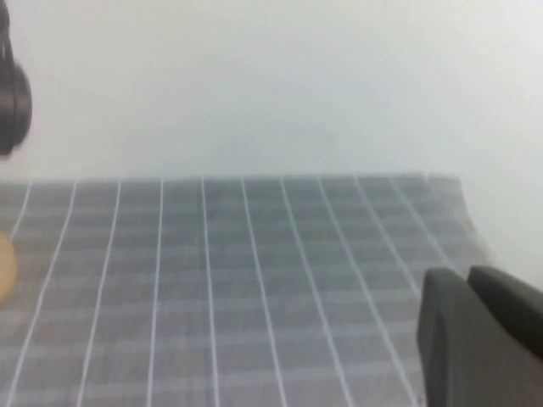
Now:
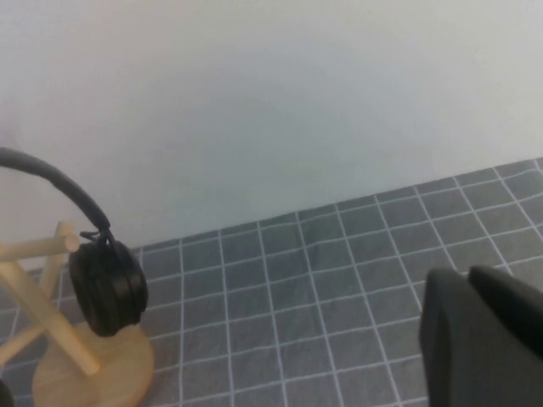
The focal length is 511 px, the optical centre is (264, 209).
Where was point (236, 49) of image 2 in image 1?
[167, 53]
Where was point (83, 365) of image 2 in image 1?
out of view
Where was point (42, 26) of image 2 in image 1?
out of view
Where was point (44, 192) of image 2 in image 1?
out of view
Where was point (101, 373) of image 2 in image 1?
out of view
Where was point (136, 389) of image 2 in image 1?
out of view
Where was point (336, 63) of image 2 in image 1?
[249, 90]
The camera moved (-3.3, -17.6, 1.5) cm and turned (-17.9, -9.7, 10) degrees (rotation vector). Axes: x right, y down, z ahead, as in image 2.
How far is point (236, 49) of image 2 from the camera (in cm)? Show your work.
In image 1: (167, 53)
Lens distortion: small
Corrected for the turn = (167, 53) rotated by (17.9, 9.7, -10) degrees = (203, -124)
Disparity in y = -124 − 49 = -173 px
Pixels from centre = -124 − 209 = -333 px
Depth = (focal length × move down − pixels from centre × move ahead) ÷ disparity = (511 × (-17.6) − (-333) × 1.5) ÷ (-173) = (-8993.6 − (-499.5)) ÷ (-173) = -8494.1 ÷ (-173) = 49.1 cm
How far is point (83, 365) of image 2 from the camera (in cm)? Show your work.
In image 1: out of view, so can't triangulate
Depth ≈ 48.8 cm
